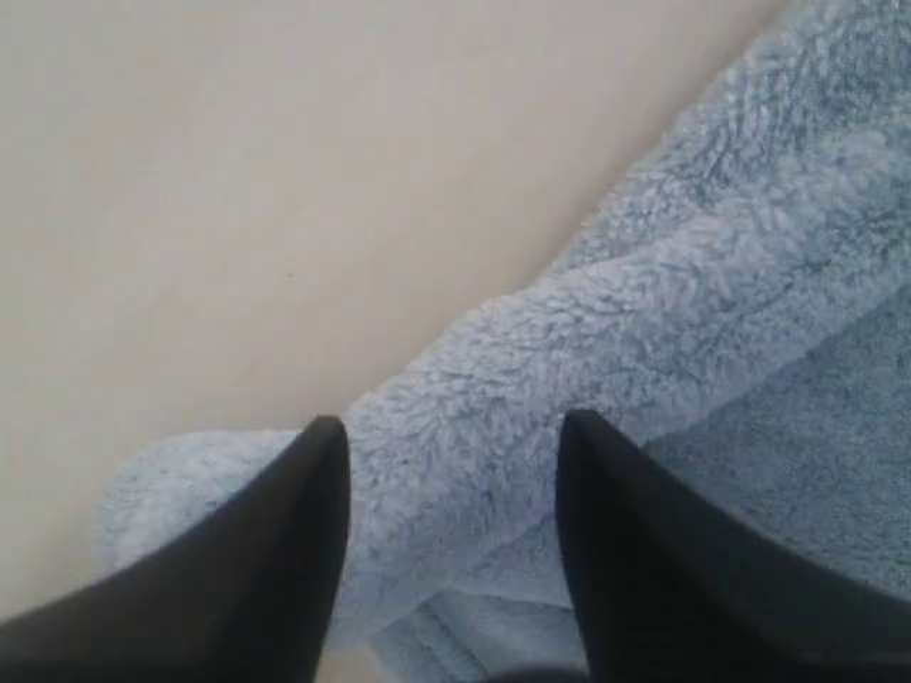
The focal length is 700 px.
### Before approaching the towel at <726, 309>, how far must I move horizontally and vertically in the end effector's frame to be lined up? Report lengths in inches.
right 2.0, up 1.0

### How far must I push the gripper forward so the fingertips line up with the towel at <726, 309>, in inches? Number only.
1.0

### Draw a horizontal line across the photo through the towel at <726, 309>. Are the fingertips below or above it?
below

